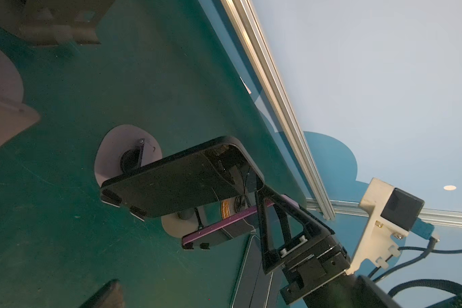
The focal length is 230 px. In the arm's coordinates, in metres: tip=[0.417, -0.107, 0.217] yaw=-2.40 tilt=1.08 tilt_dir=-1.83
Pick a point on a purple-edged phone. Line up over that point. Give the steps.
Purple-edged phone: at (223, 224)
Going straight down, the gripper lands at: (41, 224)
Gap right in the image: about 0.135 m
Gap up in the image: about -0.017 m
Image right, in the arm's axes = (cos(yaw), sin(yaw)) = (cos(-2.40), sin(-2.40)) = (-0.737, -0.675)
Image up, in the arm's axes = (-sin(yaw), cos(yaw)) = (0.675, -0.737)
Move = gap right * image right + gap up * image up = 0.135 * (-0.737, -0.675) + (-0.017) * (0.675, -0.737) = (-0.111, -0.079) m
Goal = tip + move = (0.417, -0.107) + (-0.111, -0.079) = (0.306, -0.186) m
Length of the move = sqrt((-0.111)^2 + (-0.079)^2) = 0.136 m
Lined up before moving (within 0.02 m)? 0.136 >= 0.02, so no
